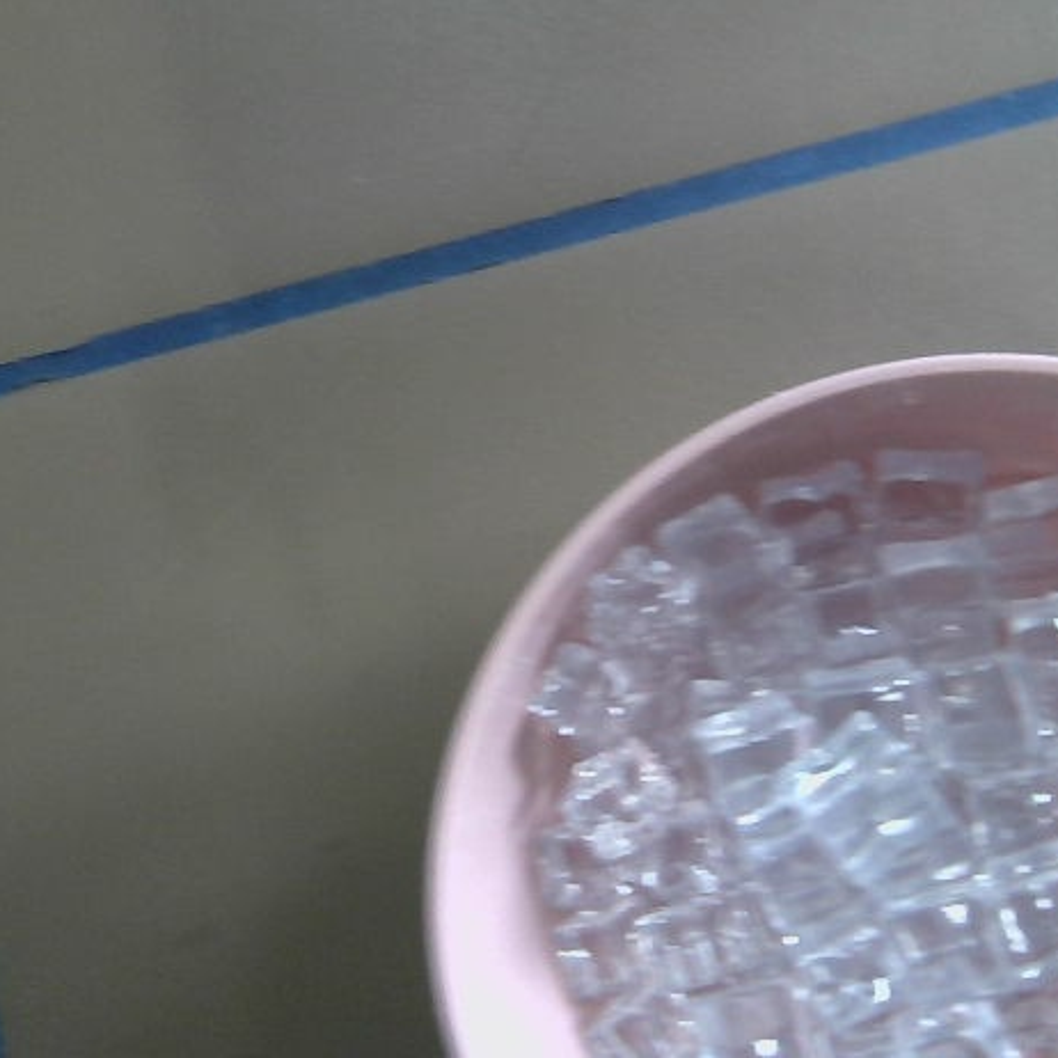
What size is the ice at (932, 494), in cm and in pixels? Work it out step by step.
Physical size ≈ 2.2 cm
Edges: (878, 494), (976, 494)
Apparent size = 976 - 878 = 98 px
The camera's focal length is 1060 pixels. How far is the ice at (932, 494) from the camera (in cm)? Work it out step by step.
Distance = focal length × physical size / apparent size = 1060 × 2.2 / 98 = 23.8 cm
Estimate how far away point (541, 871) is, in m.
0.25
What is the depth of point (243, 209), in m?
0.31
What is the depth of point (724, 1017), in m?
0.24
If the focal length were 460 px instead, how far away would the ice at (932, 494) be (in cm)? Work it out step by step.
Distance = focal length × physical size / apparent size = 460 × 2.2 / 98 = 10.3 cm
